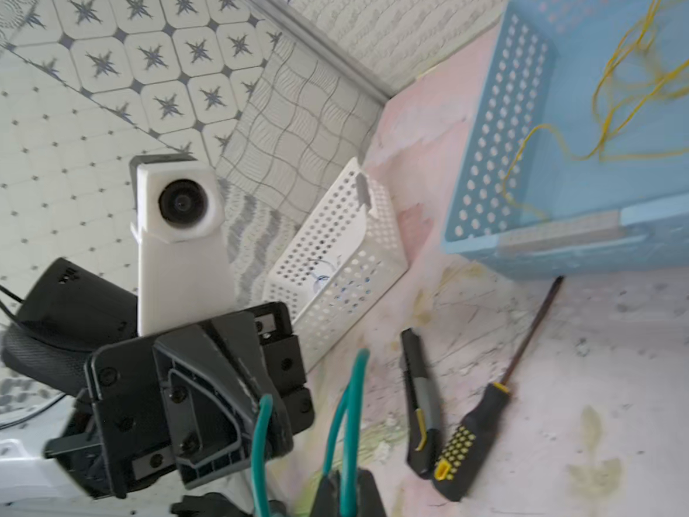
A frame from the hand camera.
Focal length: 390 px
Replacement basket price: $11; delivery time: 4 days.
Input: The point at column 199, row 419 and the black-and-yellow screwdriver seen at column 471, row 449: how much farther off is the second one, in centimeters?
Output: 12.7 centimeters behind.
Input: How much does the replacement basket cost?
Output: The replacement basket costs $11.
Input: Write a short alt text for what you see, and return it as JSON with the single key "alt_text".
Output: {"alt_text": "Hand tools and perforated plastic baskets on a worn pink surface, with a robotic device to the left and patterned tiles behind"}
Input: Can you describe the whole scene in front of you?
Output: A worn pinkish surface with a faint leafy pattern holds a utility knife, a screwdriver and two perforated plastic baskets, one white and one blue with yellow string in it. On the left is a black and white mechanical device with a camera-like lens, and teal-tipped gripper fingers reach in from the bottom. The wall behind is covered in several different patterned tiles.
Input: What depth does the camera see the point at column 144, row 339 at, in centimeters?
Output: Roughly 17.4 centimeters from the viewpoint.
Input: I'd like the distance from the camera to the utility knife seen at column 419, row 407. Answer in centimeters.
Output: Roughly 36.2 centimeters.
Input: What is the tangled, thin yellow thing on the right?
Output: Yellow string or cord
